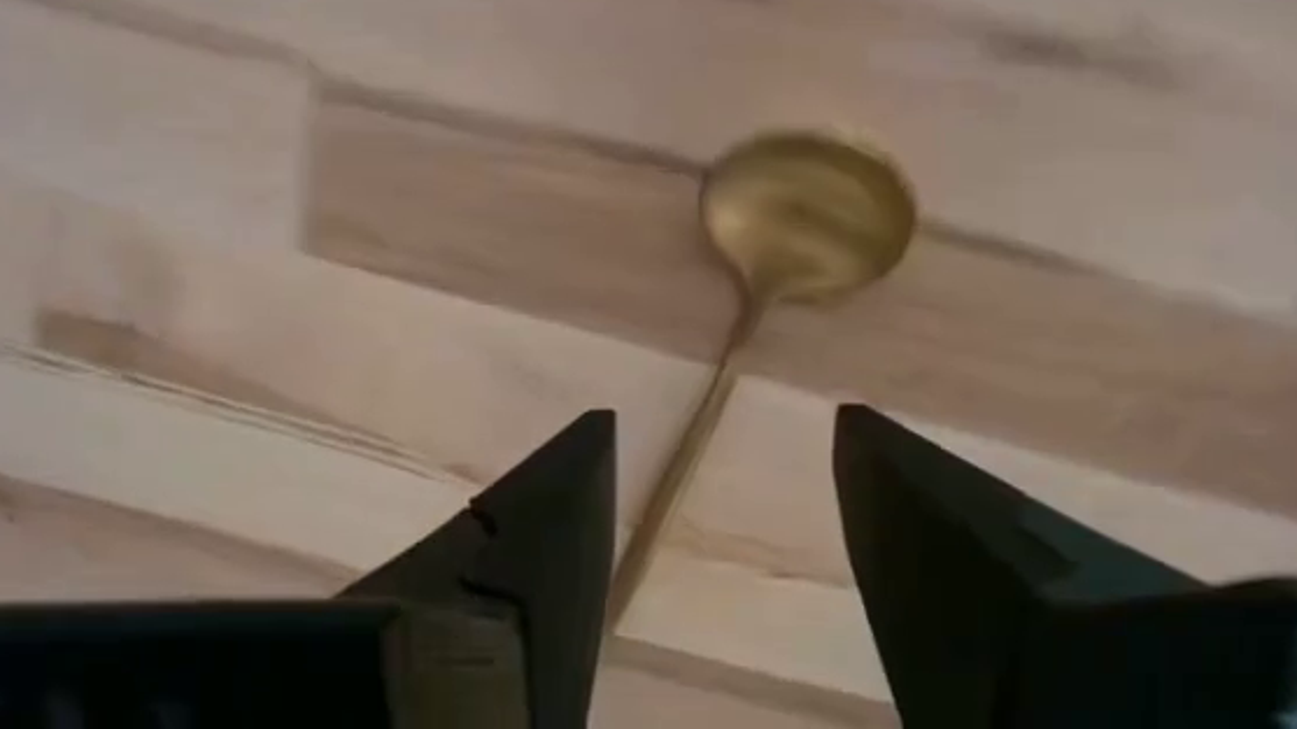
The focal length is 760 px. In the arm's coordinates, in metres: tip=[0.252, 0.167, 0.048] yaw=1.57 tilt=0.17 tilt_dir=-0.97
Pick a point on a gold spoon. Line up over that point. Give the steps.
Gold spoon: pixel (795, 241)
Spot straight below the gripper: (744, 285)
Offset right in the image ≈ 0.009 m
Offset up in the image ≈ 0.010 m
Image right, in the arm's axes = (cos(yaw), sin(yaw)) = (cos(1.57), sin(1.57)) = (0.001, 1.000)
Image up, in the arm's axes = (-sin(yaw), cos(yaw)) = (-1.000, 0.001)
Move = offset right · image right + offset up · image up = 0.009 · (0.001, 1.000) + 0.010 · (-1.000, 0.001) = (-0.010, 0.009) m
New position = tip + move = (0.252, 0.167) + (-0.010, 0.009) = (0.242, 0.176) m
Length of the move = √((-0.010)² + 0.009²) = 0.013 m
Already lined up (within 0.02 m)? 0.013 < 0.02, so yes
